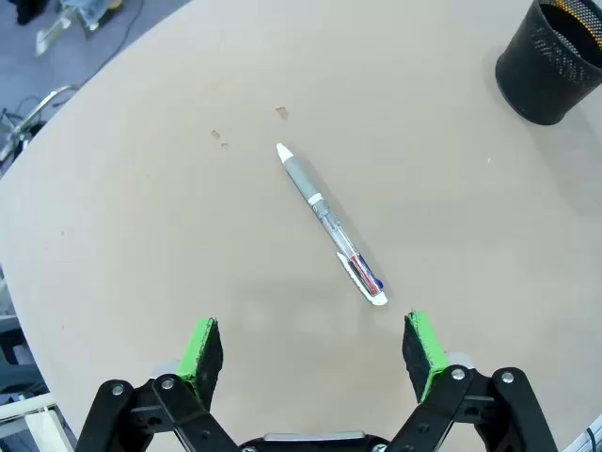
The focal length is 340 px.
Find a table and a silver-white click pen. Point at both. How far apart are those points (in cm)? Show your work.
Table: at (142, 236), depth: about 26.7 cm
Silver-white click pen: at (331, 225), depth: about 24.0 cm
Gap across the image: about 15.6 cm
Depth gap = 26.7 - 24.0 = 2.7 cm
Total distance = sqrt(gap across the image^2 + depth gap^2) = sqrt(15.6^2 + 2.7^2) = 15.8 cm
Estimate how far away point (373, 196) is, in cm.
24.5
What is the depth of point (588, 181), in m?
0.220
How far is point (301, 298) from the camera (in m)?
0.244
